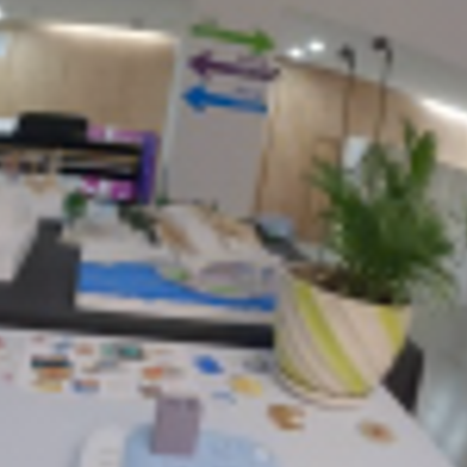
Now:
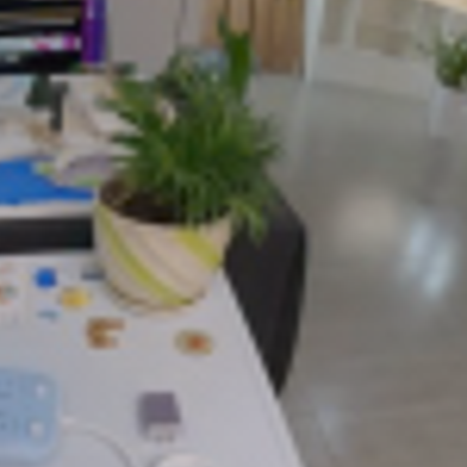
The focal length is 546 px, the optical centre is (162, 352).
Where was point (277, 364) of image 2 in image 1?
out of view
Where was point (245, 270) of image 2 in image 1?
hidden
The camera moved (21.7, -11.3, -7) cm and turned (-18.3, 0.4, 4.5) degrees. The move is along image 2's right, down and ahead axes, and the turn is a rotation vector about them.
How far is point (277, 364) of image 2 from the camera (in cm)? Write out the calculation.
Match in image 1: out of view, so can't triangulate
Depth by eye ≈ 119.0 cm
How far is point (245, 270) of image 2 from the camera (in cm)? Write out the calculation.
Match in image 1: hidden, so can't triangulate
Depth by eye ≈ 104.1 cm
